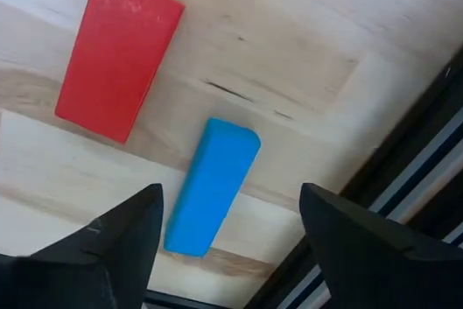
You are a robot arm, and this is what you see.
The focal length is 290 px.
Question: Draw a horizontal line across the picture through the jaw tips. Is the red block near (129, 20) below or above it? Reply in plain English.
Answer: The red block near (129, 20) appears above the jaw tips in the picture.

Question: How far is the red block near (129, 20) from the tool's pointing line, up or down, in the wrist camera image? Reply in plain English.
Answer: Jog 63 mm up.

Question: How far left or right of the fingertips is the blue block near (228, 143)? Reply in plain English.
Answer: 3 mm to the left or so.

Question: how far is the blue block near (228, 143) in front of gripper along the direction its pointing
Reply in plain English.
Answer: Roughly 18 mm ahead of the tips.

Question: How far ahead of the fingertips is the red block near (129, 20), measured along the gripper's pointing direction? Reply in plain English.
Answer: 8 mm along the approach axis.

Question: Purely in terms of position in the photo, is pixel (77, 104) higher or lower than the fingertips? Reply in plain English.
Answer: Pixel (77, 104) is higher in the photo.

